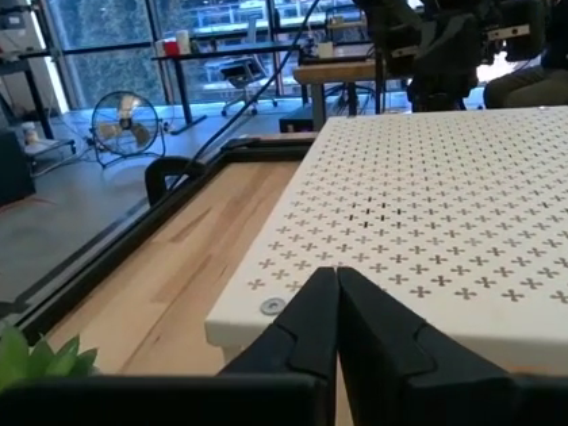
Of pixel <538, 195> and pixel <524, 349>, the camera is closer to pixel <524, 349>.
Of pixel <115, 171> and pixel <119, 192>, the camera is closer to pixel <119, 192>.
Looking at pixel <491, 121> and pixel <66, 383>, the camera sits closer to pixel <66, 383>.
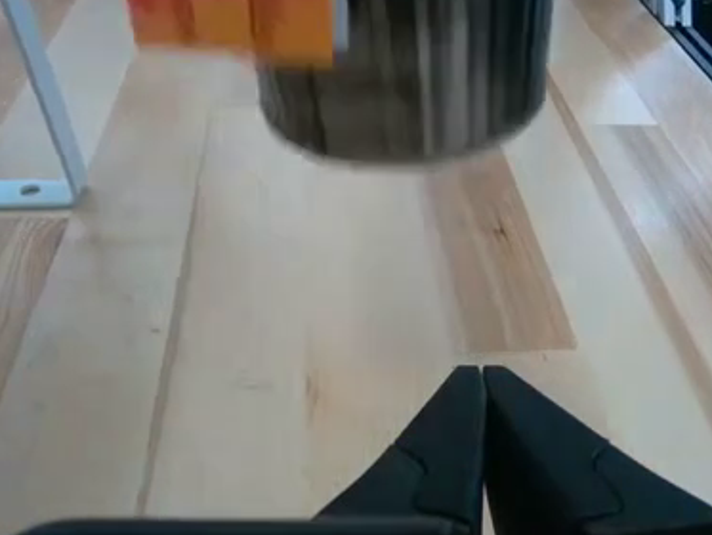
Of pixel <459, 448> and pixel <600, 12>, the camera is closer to pixel <459, 448>.
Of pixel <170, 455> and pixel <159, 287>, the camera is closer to pixel <170, 455>.
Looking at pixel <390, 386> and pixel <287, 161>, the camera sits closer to pixel <390, 386>.
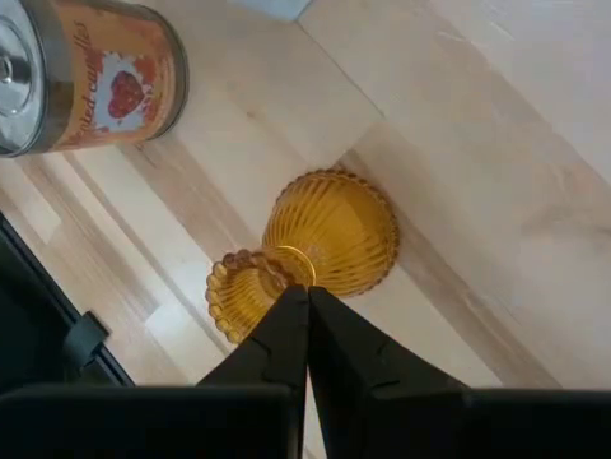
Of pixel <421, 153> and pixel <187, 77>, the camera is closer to pixel <421, 153>.
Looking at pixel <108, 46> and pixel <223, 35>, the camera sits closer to pixel <108, 46>.
